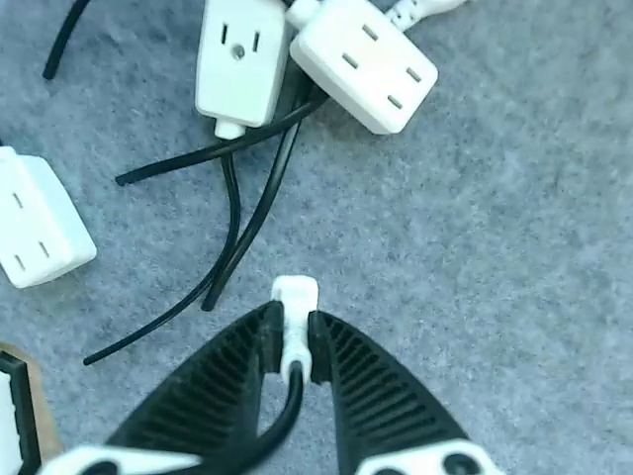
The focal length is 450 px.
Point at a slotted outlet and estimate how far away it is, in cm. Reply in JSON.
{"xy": [366, 64], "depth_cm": 15.9}
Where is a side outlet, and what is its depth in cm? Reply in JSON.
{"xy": [35, 223], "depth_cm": 17.5}
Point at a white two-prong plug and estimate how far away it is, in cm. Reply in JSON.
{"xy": [295, 293], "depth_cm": 14.6}
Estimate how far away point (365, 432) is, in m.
0.084
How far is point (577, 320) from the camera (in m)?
0.198
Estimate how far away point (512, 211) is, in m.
0.190
